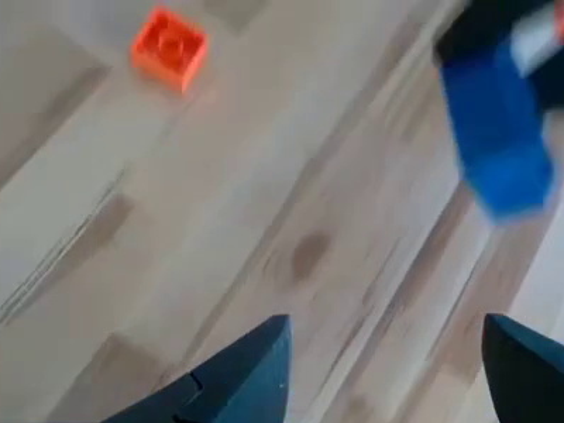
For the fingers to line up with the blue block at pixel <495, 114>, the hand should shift 4.2 cm to the right.
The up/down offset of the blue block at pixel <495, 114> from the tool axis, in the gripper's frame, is 4.5 cm up.
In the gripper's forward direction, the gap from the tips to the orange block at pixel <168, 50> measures 18.8 cm.
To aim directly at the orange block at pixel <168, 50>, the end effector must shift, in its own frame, up.
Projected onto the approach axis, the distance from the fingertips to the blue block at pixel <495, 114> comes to 7.6 cm.
